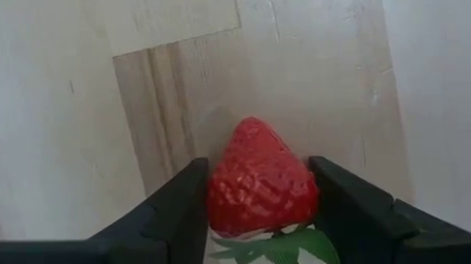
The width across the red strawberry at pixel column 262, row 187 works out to 0.03 meters.
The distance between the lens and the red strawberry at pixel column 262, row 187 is 0.09 meters.
